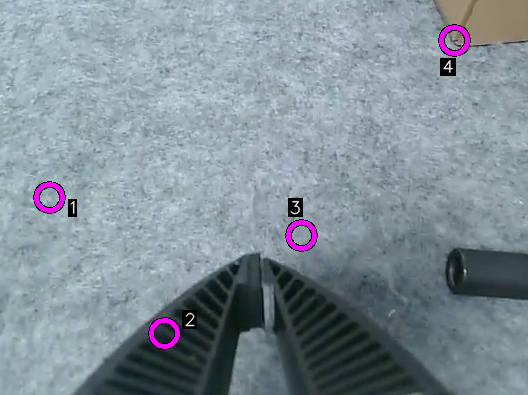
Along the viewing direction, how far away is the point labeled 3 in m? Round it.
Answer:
0.20 m
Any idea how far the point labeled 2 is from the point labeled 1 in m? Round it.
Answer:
0.13 m
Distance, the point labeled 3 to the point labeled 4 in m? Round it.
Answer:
0.14 m
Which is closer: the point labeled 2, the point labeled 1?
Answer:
The point labeled 2
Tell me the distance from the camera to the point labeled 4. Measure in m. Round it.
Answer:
0.25 m
